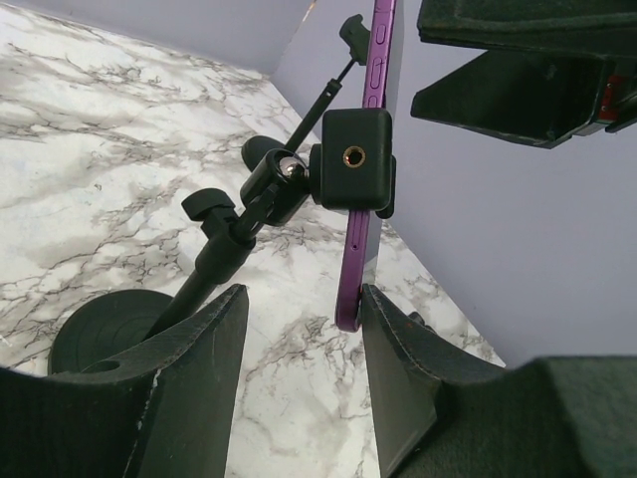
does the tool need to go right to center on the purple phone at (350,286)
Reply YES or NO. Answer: YES
